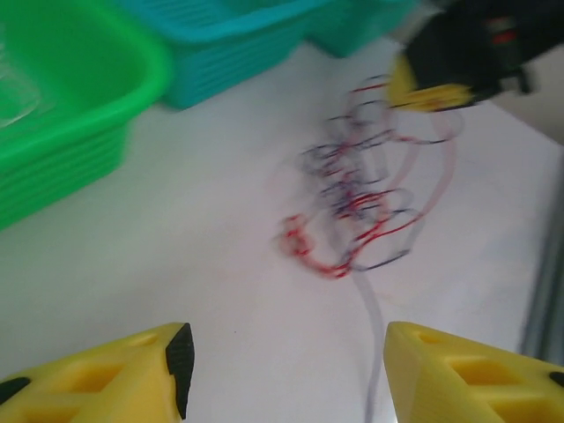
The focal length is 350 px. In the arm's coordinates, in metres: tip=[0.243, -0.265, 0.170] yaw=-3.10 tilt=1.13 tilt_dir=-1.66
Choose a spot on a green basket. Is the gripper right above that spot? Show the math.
Green basket: pixel (81, 70)
Spot straight below the gripper: (223, 417)
Gap right in the image ≈ -0.155 m
Gap up in the image ≈ 0.252 m
Image right, in the arm's axes = (cos(yaw), sin(yaw)) = (cos(-3.10), sin(-3.10)) = (-0.999, -0.042)
Image up, in the arm's axes = (-sin(yaw), cos(yaw)) = (0.042, -0.999)
Move = gap right × image right + gap up × image up = -0.155 × (-0.999, -0.042) + 0.252 × (0.042, -0.999) = (0.165, -0.245) m
New position = tip + move = (0.243, -0.265) + (0.165, -0.245) = (0.408, -0.510) m
Distance to move = √(0.165² + (-0.245)²) = 0.295 m
Lined up (within 0.02 m)? 0.295 ≥ 0.02, so no
